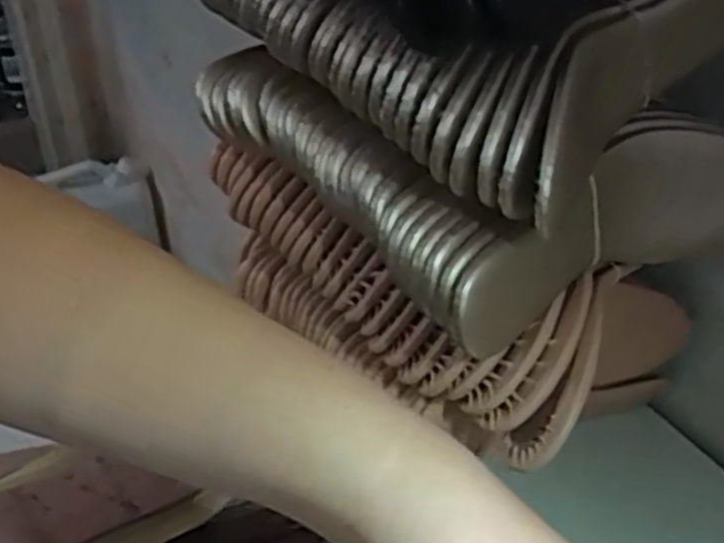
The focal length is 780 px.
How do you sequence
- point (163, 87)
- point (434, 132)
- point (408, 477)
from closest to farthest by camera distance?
1. point (408, 477)
2. point (434, 132)
3. point (163, 87)

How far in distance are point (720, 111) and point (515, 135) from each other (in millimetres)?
166

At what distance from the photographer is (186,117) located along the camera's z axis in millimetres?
1596

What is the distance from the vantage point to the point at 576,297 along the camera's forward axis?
0.391 m

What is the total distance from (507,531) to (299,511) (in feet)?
0.196

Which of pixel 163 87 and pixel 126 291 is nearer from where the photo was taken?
pixel 126 291

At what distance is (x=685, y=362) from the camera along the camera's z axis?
54.9 centimetres

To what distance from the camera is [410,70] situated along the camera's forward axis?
1.096ft

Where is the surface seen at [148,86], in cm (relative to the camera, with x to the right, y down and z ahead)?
(-43.5, -37.8, 162.4)

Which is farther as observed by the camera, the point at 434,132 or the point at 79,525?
the point at 79,525

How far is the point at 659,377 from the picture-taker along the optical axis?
1.745 ft

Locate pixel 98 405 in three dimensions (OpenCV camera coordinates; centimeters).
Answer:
(-7.9, 4.0, 23.9)

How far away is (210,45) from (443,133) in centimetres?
111.7

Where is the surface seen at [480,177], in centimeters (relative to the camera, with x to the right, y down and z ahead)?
(5.1, -4.0, 33.3)

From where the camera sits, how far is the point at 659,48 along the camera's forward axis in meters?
0.370

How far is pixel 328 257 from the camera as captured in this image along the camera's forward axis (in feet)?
1.478

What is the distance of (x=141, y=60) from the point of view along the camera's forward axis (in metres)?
1.597

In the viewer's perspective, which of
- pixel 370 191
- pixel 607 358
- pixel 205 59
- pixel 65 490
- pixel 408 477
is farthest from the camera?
pixel 205 59

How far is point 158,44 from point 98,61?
28.5 centimetres

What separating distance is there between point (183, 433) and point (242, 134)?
270 millimetres

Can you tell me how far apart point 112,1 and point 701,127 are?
4.710 feet

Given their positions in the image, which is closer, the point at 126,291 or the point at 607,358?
the point at 126,291

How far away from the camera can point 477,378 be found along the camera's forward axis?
383 millimetres
